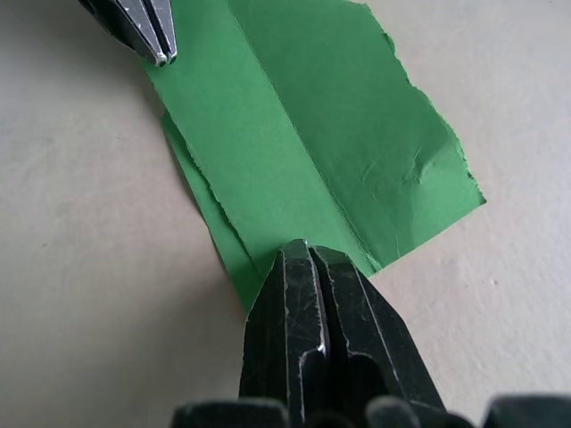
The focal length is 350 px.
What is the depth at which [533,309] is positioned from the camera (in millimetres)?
107

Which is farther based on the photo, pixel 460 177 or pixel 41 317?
pixel 460 177

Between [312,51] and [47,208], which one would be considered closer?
[47,208]

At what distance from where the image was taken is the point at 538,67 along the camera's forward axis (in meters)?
0.143

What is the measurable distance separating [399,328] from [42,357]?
8.6 centimetres

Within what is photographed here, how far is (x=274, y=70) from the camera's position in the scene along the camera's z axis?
0.122m

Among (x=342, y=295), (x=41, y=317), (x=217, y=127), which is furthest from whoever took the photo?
(x=217, y=127)

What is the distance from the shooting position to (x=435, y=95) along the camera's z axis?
12.7cm

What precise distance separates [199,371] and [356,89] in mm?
102

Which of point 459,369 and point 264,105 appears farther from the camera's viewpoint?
point 264,105

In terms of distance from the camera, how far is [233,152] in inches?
4.36

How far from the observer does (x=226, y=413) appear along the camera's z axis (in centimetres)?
4.4

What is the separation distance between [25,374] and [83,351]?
1.3cm

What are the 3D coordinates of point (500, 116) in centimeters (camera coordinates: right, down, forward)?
(8.1, -3.6, 13.0)

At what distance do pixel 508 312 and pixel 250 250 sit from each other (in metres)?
0.081

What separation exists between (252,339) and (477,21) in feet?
0.525

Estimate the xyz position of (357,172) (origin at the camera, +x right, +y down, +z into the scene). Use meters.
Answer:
(0.023, -0.013, 0.113)

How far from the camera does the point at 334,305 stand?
6.5 cm

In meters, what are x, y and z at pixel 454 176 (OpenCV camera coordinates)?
(0.056, -0.012, 0.115)

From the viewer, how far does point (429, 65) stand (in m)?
0.133

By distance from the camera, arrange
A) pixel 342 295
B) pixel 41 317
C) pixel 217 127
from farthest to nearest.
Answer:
pixel 217 127
pixel 41 317
pixel 342 295

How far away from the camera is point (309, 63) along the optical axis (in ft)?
0.409
